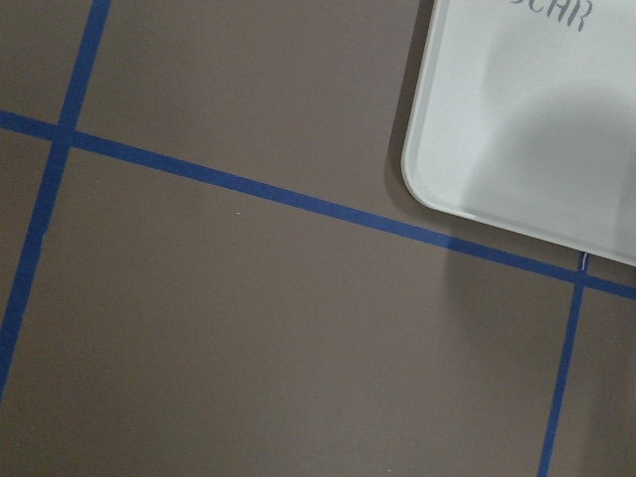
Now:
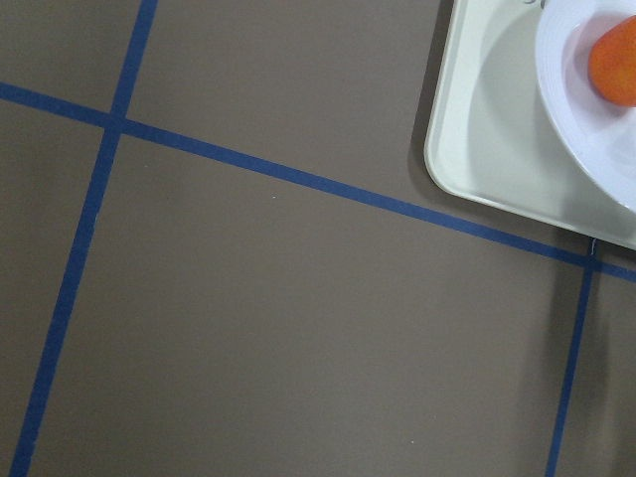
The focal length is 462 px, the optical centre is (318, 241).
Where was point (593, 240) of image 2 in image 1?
[584, 256]
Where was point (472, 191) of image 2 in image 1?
[454, 205]
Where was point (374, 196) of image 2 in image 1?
[348, 211]
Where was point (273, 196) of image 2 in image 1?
[239, 212]
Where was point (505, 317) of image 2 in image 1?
[490, 337]
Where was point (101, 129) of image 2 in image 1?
[49, 142]
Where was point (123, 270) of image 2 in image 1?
[74, 295]
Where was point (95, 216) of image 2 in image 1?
[43, 236]
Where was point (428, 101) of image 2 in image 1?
[407, 109]
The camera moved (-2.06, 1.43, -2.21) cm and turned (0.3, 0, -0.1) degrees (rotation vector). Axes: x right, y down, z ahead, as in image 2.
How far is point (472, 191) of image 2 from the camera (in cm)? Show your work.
In image 1: (454, 205)
Lens distortion: small
Without the rotation = (454, 205) rotated by (-0.3, 0, 0.1) degrees = (454, 208)
Parallax in x = 454 - 472 = -18 px
Pixels from centre = 454 - 318 = 136 px
Depth = (focal length * move right - pixels from centre * move ahead) / parallax = (462 * (-2.06) - 136 * (-2.21)) / (-18) = (-951.72 - (-300.56)) / (-18) = -651.16 / (-18) = 36.2 cm
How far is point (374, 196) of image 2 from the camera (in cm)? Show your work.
In image 1: (348, 211)
Lens distortion: small
Without the rotation = (348, 211) rotated by (-0.3, 0, 0.1) degrees = (348, 213)
Parallax in x = 348 - 374 = -26 px
Pixels from centre = 348 - 318 = 30 px
Depth = (focal length * move right - pixels from centre * move ahead) / parallax = (462 * (-2.06) - 30 * (-2.21)) / (-26) = (-951.72 - (-66.3)) / (-26) = -885.42 / (-26) = 34.1 cm
